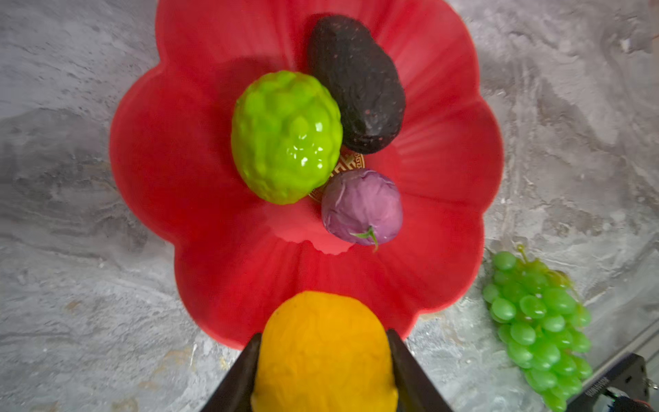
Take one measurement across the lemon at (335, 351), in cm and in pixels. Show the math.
True size ≈ 4.3 cm
Opposite edges: (260, 351), (390, 351)
Size in the image = 390 - 260 = 130 px
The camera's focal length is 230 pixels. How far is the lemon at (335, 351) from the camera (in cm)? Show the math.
Depth = focal length * true size / size in the image = 230 * 4.3 / 130 = 7.6 cm
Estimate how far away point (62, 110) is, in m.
0.145
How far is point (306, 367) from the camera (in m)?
0.068
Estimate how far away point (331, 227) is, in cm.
16.4
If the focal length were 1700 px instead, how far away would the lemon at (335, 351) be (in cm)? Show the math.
Depth = focal length * true size / size in the image = 1700 * 4.3 / 130 = 56.2 cm
